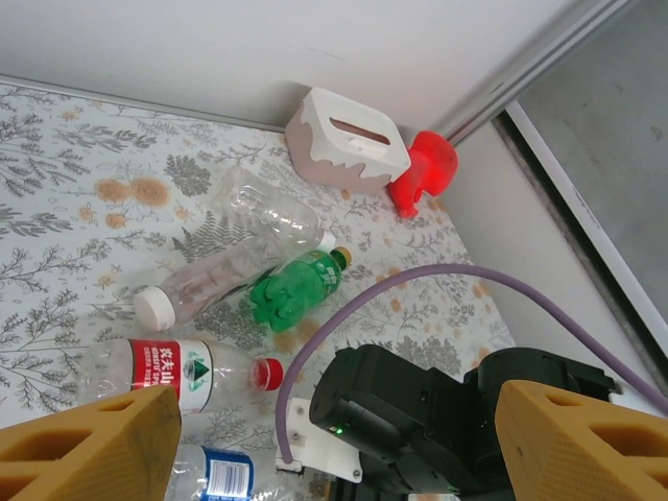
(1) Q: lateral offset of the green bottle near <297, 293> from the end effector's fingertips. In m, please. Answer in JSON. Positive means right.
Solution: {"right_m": -0.04}
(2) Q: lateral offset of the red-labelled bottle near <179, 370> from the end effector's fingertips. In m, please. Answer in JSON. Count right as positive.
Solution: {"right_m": -0.12}
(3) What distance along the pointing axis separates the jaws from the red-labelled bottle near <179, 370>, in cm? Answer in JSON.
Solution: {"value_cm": 18}
